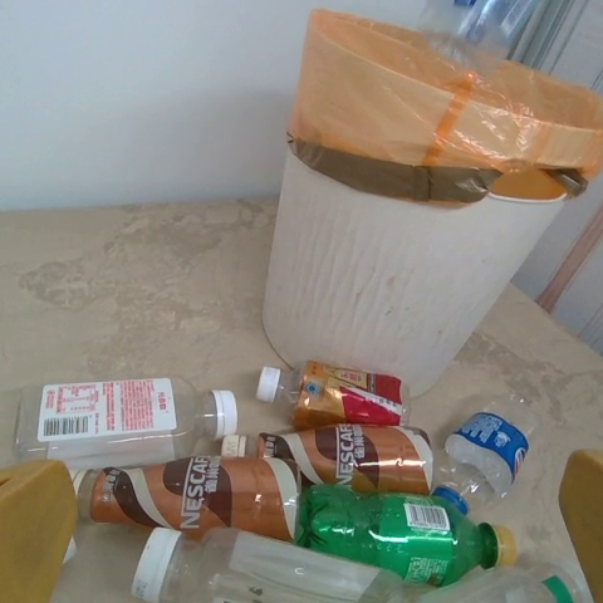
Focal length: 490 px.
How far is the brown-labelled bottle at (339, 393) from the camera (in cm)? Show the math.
Actual span ≈ 13.3 cm
Edges: (256, 396), (407, 392)
Span in the image = √((407 − 256)² + (396 − 392)²) = 151 px
Distance = focal length × actual span / span in the image = 490 × 13.3 / 151 = 43.2 cm
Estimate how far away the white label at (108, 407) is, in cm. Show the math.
Actual span ≈ 9.1 cm
Edges: (41, 413), (173, 402)
Span in the image = √((173 − 41)² + (413 − 402)²) = 132 px
Distance = focal length × actual span / span in the image = 490 × 9.1 / 132 = 33.8 cm
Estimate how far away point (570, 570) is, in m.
0.402
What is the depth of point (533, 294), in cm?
81.7
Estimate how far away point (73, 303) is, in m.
0.498
